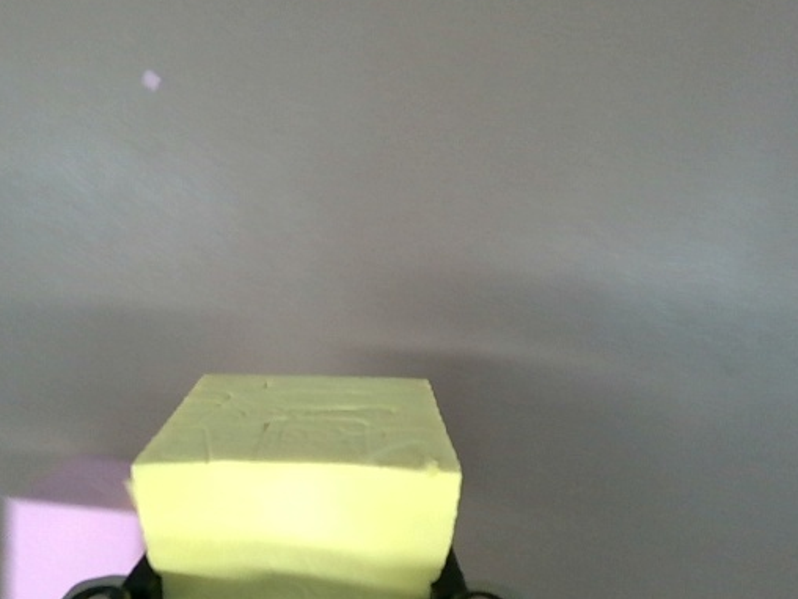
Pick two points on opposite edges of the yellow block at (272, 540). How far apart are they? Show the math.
Actual span ≈ 6.2 cm
Edge pixels: (145, 540), (450, 540)
Span in pixels = 450 − 145 = 305 px
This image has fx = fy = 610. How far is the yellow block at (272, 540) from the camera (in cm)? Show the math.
Distance from the camera = focal length × actual span ÷ span in pixels = 610 × 6.2 ÷ 305 = 12.4 cm
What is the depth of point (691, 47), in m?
0.299
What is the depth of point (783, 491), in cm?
33.0
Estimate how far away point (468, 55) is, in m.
0.300
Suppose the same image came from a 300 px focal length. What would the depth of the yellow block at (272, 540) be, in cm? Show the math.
Distance from the camera = focal length × actual span ÷ span in pixels = 300 × 6.2 ÷ 305 = 6.1 cm
